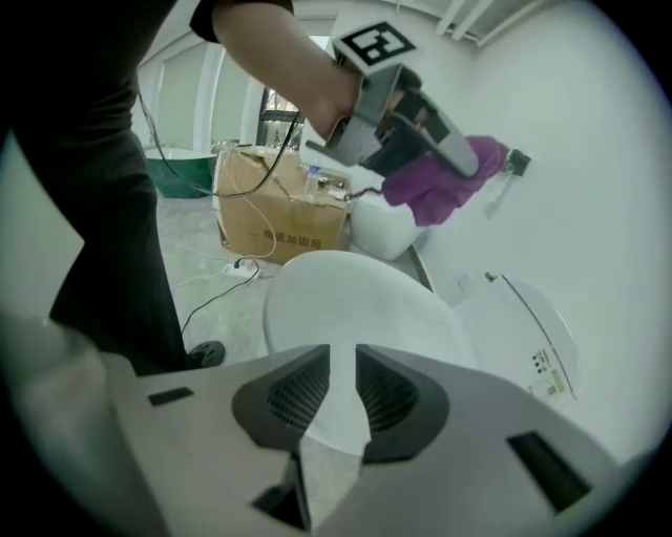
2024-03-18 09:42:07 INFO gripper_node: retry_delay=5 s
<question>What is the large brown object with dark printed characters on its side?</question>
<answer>It is a cardboard box.</answer>
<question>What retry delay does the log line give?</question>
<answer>5 s</answer>
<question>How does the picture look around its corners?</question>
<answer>The corners are dark, as is common with a wide fisheye lens.</answer>
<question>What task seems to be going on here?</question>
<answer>It looks like someone is using hand-held grippers to clean a toilet in a bathroom.</answer>
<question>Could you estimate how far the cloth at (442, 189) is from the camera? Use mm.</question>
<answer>146</answer>
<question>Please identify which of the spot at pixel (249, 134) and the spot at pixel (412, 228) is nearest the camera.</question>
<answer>spot at pixel (412, 228)</answer>
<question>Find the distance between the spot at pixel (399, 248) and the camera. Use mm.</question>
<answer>1324</answer>
